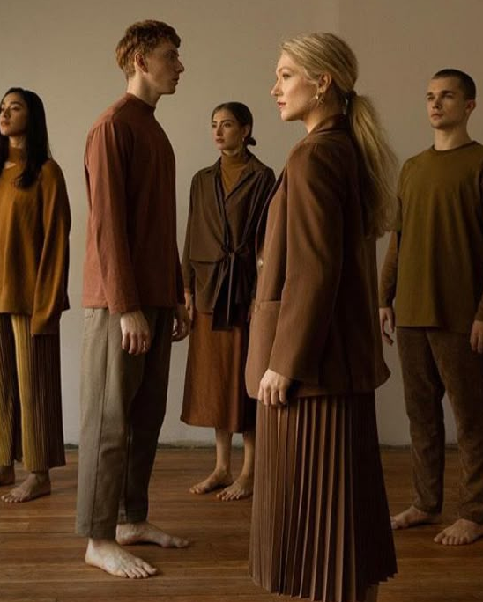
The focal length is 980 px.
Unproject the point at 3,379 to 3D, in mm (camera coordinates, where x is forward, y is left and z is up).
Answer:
(3836, 937, -311)

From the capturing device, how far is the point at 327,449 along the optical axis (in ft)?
6.75

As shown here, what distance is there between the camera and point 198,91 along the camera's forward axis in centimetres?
478

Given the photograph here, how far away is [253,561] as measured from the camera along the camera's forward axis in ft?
7.02

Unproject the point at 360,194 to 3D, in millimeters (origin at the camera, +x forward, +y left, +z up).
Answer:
(2088, -253, 227)

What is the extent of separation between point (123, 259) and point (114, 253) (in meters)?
0.03

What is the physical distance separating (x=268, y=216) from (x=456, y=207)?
129 centimetres

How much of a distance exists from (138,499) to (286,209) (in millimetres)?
1413

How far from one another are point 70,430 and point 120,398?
2020 millimetres

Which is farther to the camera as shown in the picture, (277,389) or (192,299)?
(192,299)

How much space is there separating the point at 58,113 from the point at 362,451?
3.09m

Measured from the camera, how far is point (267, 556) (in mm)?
2081

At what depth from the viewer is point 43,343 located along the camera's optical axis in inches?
147

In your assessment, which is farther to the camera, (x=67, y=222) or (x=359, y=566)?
(x=67, y=222)

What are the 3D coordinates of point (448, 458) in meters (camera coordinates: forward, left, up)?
(4.58, -0.97, -0.74)

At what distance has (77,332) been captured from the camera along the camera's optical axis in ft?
15.6

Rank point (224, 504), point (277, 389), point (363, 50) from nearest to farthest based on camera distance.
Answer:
point (277, 389) → point (224, 504) → point (363, 50)

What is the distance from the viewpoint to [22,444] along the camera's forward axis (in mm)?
3788

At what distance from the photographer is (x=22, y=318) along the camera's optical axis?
376cm

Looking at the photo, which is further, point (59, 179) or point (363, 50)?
point (363, 50)

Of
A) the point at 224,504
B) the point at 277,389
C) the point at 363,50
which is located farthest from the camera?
the point at 363,50

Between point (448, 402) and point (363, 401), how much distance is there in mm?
2760

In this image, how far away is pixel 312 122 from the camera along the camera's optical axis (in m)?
2.12
